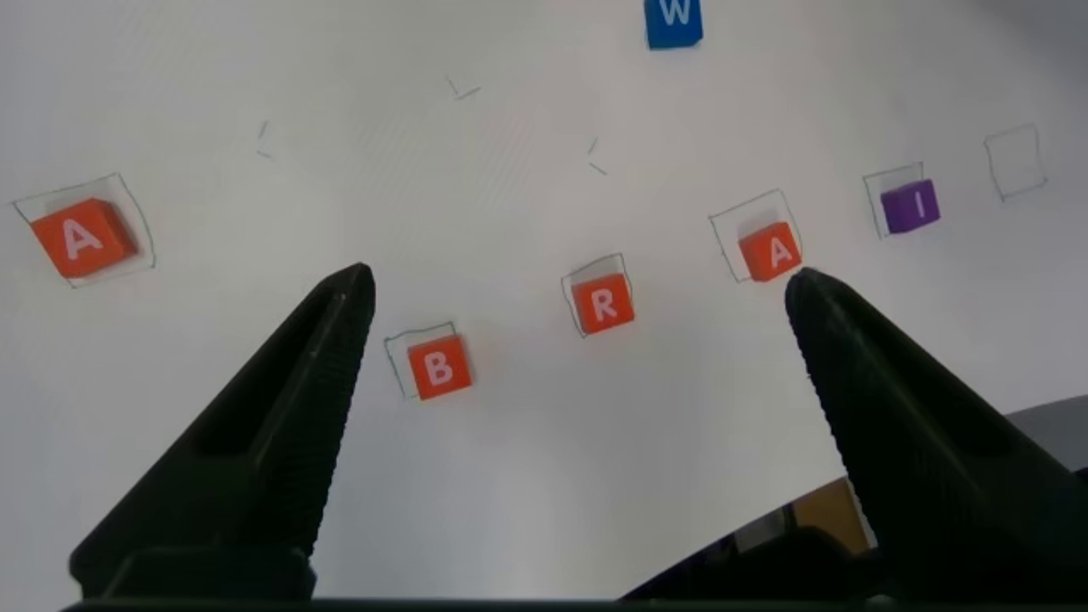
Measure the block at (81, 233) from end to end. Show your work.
Real size ≈ 3.3 cm
Endpoints: (70, 205), (97, 271)
Size in the image = √((97 − 70)² + (271 − 205)²) = 71 px
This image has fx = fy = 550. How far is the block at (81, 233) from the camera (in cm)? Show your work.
Distance from the camera = focal length × real size ÷ size in the image = 550 × 3.3 ÷ 71 = 25.6 cm
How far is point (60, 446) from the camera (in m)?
0.278
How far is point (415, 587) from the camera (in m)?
0.322
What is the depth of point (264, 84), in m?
0.290
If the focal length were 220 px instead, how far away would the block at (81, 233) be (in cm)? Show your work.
Distance from the camera = focal length × real size ÷ size in the image = 220 × 3.3 ÷ 71 = 10.2 cm
